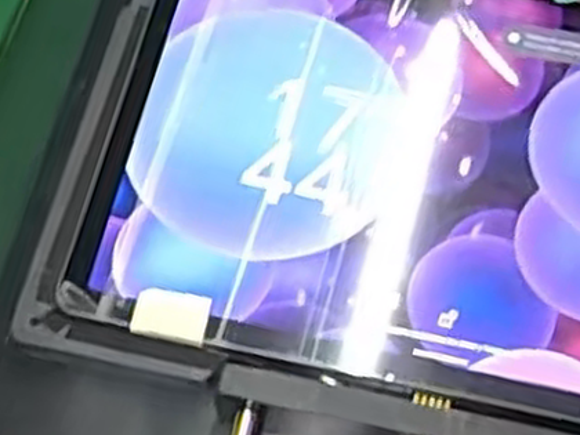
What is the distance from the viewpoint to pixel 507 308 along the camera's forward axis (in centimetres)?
34.4

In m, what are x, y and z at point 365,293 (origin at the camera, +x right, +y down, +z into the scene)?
(0.025, 0.025, 0.346)

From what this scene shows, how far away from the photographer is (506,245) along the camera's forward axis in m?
0.353

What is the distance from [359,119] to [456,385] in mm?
101

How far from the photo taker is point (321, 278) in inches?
13.68

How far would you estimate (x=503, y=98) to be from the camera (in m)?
0.379

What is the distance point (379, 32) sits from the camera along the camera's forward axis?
1.277ft

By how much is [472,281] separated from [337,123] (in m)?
0.074

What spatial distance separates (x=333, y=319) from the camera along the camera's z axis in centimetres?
34.1

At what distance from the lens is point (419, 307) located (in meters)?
0.344

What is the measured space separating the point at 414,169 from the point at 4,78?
0.557ft

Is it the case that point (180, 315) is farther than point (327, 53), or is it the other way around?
point (327, 53)

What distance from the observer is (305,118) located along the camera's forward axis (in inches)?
14.77

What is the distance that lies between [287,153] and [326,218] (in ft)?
0.097

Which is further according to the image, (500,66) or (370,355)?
(500,66)

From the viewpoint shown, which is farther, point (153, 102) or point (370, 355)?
point (153, 102)

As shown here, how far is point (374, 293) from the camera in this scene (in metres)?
0.346

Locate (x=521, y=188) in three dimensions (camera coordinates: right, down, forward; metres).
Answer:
(0.080, -0.010, 0.362)

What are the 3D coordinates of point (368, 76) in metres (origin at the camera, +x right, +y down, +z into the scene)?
(0.028, -0.051, 0.382)

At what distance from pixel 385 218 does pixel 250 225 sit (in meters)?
0.046

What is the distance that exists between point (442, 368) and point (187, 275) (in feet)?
0.292
